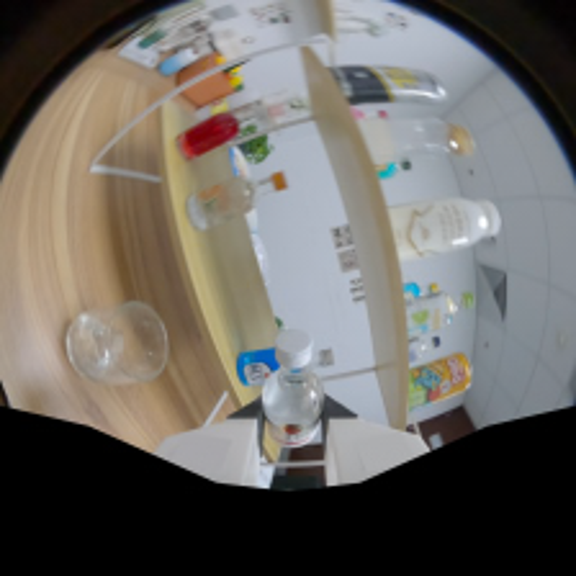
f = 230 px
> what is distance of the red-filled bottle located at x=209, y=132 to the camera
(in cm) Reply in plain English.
Looks like 17.4 cm.
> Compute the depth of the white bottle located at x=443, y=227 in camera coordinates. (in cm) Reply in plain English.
That's 15.5 cm.
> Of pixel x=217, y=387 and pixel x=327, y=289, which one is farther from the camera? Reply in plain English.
Pixel x=327, y=289 lies farther out.
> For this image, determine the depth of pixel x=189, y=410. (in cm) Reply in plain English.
It's 32.0 cm away.
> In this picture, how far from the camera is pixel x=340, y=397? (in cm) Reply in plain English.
Close to 230.8 cm.
